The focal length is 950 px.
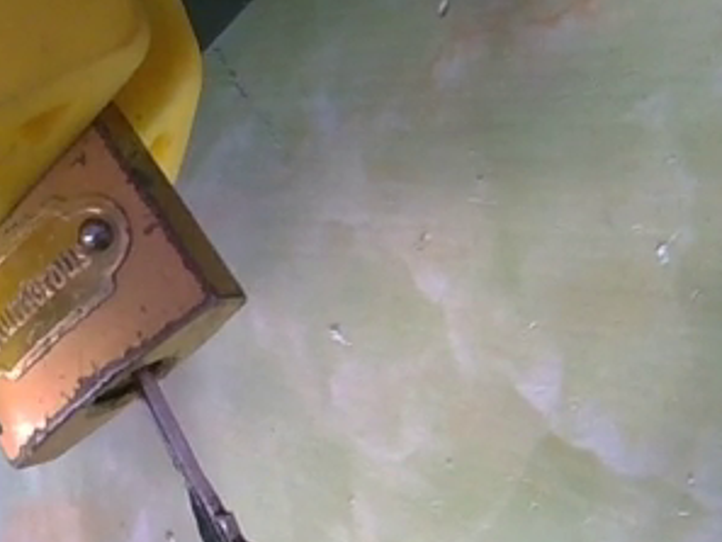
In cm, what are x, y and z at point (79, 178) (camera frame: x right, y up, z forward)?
(-2.7, 0.9, 8.9)

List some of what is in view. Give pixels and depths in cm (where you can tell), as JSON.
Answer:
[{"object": "padlock", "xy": [81, 302], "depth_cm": 8.8}, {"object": "green worktop", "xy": [640, 205], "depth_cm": 11.8}, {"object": "key", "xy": [195, 477]}]

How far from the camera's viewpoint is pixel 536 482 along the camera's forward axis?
127 mm

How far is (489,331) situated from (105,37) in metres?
0.072

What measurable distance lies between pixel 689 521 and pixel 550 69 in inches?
2.39

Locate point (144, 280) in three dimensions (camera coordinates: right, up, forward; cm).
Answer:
(-2.0, -0.1, 8.7)

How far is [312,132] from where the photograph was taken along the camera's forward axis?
0.577 feet

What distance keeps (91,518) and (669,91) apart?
0.187 m

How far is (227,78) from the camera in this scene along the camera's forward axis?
0.203m

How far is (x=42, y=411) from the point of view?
8.9 cm

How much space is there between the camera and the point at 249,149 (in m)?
0.193

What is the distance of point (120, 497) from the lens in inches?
9.03

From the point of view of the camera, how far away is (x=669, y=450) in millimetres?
112

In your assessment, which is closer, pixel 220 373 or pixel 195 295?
pixel 195 295

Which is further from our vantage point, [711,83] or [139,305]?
[711,83]

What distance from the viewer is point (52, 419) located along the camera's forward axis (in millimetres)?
89

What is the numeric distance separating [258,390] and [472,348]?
0.058 meters

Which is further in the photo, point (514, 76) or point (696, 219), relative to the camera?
point (514, 76)
